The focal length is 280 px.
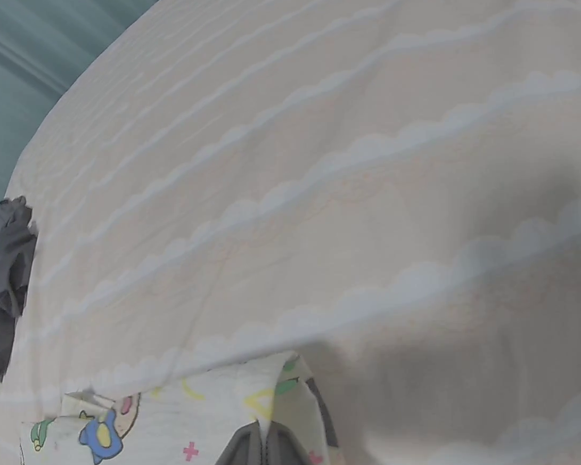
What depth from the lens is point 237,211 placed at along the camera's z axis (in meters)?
0.173

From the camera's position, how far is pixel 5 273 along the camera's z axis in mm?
264

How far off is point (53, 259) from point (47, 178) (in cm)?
30.7

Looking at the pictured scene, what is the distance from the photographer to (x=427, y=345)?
4.03 inches

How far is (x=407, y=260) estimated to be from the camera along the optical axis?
12.1 centimetres

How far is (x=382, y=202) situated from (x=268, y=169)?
0.076 metres

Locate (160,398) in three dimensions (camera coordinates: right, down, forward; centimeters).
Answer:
(-5.6, 7.1, 9.7)

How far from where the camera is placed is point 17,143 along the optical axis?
3.721ft

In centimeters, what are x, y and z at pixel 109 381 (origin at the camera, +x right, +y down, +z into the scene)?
(-13.6, 10.8, 16.0)

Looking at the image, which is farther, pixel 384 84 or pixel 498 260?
pixel 384 84

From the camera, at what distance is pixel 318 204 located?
151 mm

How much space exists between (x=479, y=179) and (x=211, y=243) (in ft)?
0.503

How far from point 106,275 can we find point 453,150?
10.61 inches

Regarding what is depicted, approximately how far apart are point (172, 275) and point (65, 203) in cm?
30.3

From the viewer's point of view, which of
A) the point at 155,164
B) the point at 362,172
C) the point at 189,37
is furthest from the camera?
the point at 189,37

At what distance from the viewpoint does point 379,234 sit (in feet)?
0.429

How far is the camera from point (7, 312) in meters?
0.282

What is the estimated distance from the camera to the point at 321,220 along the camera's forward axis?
14.6 cm

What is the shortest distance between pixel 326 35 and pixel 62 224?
0.384m

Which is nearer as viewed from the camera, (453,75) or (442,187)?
(442,187)

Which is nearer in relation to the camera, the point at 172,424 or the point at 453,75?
the point at 172,424

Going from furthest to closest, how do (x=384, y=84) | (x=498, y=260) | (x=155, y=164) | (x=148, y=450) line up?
(x=155, y=164), (x=384, y=84), (x=498, y=260), (x=148, y=450)

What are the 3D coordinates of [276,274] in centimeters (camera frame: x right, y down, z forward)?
(-0.7, 2.2, 14.4)
